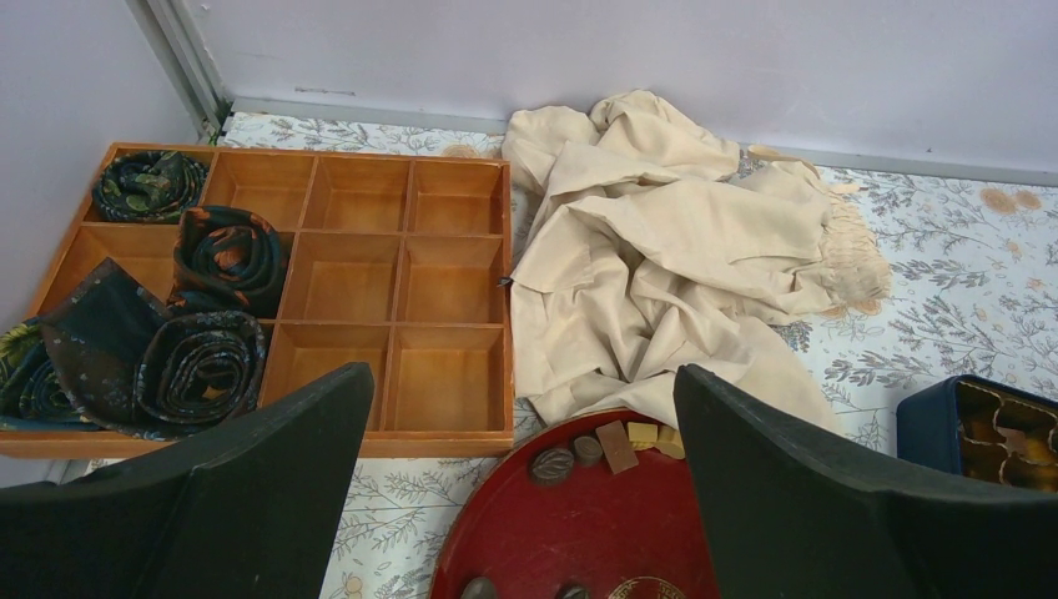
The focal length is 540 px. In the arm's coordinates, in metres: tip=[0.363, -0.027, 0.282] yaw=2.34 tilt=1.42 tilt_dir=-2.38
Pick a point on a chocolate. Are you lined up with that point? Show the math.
Chocolate: pixel (553, 464)
Going straight down, the gripper lands at: (489, 528)
Offset right in the picture ≈ 0.044 m
Offset up in the picture ≈ 0.044 m
Picture right, in the arm's axes = (cos(yaw), sin(yaw)) = (cos(2.34), sin(2.34)) = (-0.696, 0.718)
Picture up, in the arm's axes = (-sin(yaw), cos(yaw)) = (-0.718, -0.696)
Move = offset right * picture right + offset up * picture up = 0.044 * (-0.696, 0.718) + 0.044 * (-0.718, -0.696) = (-0.062, 0.001) m
New position = tip + move = (0.363, -0.027) + (-0.062, 0.001) = (0.301, -0.026) m
Distance to move = sqrt((-0.062)^2 + 0.001^2) = 0.062 m
Lined up (within 0.02 m)? 0.062 >= 0.02, so no
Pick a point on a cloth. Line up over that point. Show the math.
Cloth: pixel (152, 181)
Going straight down, the gripper lands at: (489, 528)
Offset right in the picture ≈ -0.275 m
Offset up in the picture ≈ 0.234 m
Picture right, in the arm's axes = (cos(yaw), sin(yaw)) = (cos(2.34), sin(2.34)) = (-0.696, 0.718)
Picture up, in the arm's axes = (-sin(yaw), cos(yaw)) = (-0.718, -0.696)
Move = offset right * picture right + offset up * picture up = -0.275 * (-0.696, 0.718) + 0.234 * (-0.718, -0.696) = (0.023, -0.360) m
New position = tip + move = (0.363, -0.027) + (0.023, -0.360) = (0.386, -0.387) m
Distance to move = sqrt(0.023^2 + (-0.360)^2) = 0.361 m
Already lined up (within 0.02 m)? 0.361 >= 0.02, so no
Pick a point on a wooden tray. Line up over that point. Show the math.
Wooden tray: pixel (402, 242)
Going straight down, the gripper lands at: (489, 528)
Offset right in the picture ≈ -0.083 m
Offset up in the picture ≈ 0.212 m
Picture right, in the arm's axes = (cos(yaw), sin(yaw)) = (cos(2.34), sin(2.34)) = (-0.696, 0.718)
Picture up, in the arm's axes = (-sin(yaw), cos(yaw)) = (-0.718, -0.696)
Move = offset right * picture right + offset up * picture up = -0.083 * (-0.696, 0.718) + 0.212 * (-0.718, -0.696) = (-0.094, -0.207) m
New position = tip + move = (0.363, -0.027) + (-0.094, -0.207) = (0.269, -0.234) m
Distance to move = sqrt((-0.094)^2 + (-0.207)^2) = 0.227 m
Already lined up (within 0.02 m)? 0.227 >= 0.02, so no
